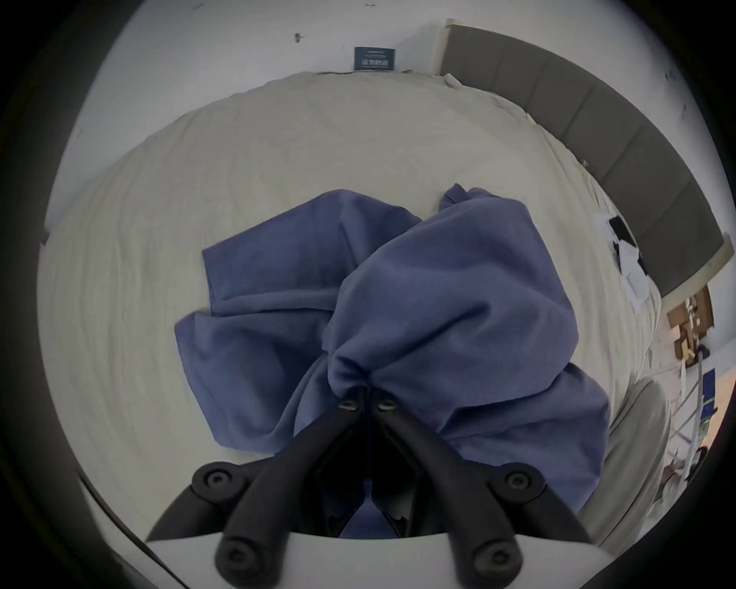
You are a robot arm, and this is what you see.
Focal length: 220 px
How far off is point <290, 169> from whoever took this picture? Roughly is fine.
Maybe 8 in.

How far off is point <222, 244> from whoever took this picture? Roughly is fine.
Maybe 6 in.

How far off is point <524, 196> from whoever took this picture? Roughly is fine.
Maybe 9 in.

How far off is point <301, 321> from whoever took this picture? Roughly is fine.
Maybe 5 in.

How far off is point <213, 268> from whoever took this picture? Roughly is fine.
Maybe 6 in.

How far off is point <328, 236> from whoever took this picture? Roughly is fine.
Maybe 6 in.

